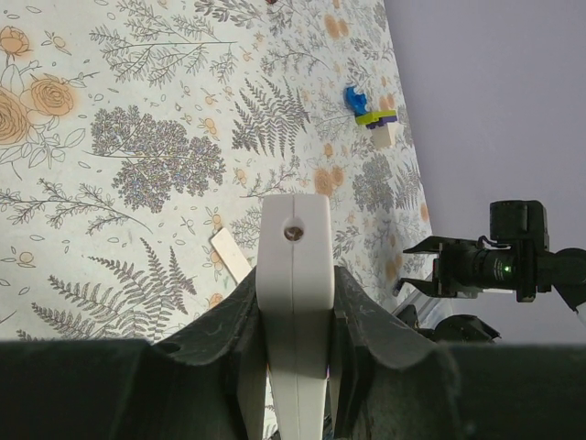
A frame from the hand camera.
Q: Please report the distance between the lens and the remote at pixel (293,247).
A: 10.6 centimeters
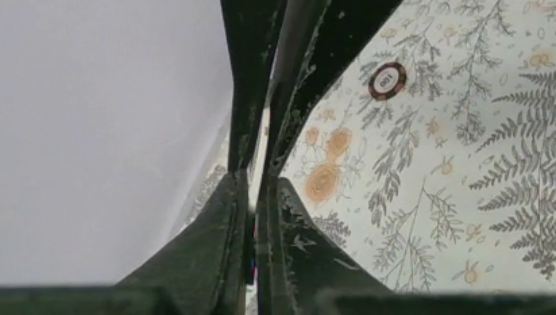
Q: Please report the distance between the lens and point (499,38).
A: 47.2 centimeters
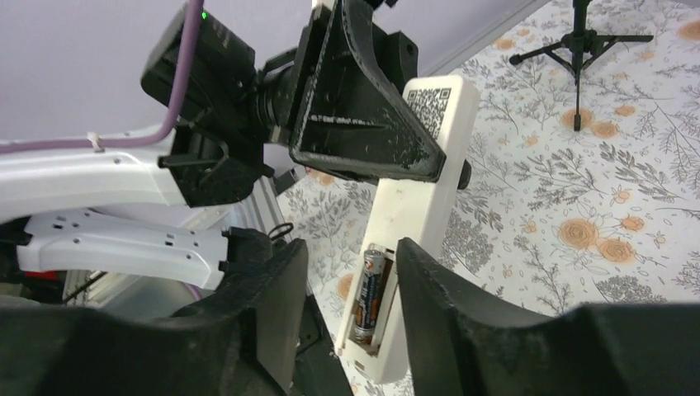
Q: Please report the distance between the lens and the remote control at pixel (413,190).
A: 16.9 centimeters
